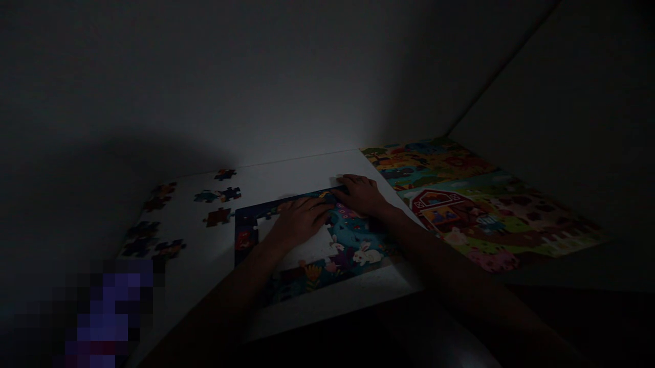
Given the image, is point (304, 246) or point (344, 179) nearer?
point (304, 246)

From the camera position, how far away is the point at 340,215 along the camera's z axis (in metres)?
0.34

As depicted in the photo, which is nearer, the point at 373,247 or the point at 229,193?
the point at 373,247

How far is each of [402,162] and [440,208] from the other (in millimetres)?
193

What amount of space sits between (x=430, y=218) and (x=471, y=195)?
5.45 inches

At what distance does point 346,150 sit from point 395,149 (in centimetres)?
15.6

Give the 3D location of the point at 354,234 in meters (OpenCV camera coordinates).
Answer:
(0.058, 0.129, 0.310)

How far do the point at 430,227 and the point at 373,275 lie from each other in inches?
6.42

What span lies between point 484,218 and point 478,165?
22.2cm

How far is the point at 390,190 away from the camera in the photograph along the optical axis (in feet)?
1.27

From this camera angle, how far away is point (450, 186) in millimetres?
392

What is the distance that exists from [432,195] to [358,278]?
0.28 meters

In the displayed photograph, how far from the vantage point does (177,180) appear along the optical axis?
45.0 cm

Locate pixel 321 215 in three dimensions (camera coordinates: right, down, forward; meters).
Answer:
(-0.007, 0.081, 0.318)

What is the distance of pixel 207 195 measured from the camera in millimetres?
401

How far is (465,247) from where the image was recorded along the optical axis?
28.6cm

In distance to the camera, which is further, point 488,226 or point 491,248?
point 488,226

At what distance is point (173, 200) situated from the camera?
1.304 feet

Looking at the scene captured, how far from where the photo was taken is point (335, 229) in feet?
1.05

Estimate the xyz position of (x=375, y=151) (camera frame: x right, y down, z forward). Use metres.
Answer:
(0.162, -0.138, 0.505)

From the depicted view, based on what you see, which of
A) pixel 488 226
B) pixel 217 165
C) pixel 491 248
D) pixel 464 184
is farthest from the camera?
pixel 217 165

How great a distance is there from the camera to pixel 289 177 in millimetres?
436

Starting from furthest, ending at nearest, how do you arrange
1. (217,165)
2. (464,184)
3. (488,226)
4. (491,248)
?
(217,165) > (464,184) > (488,226) > (491,248)
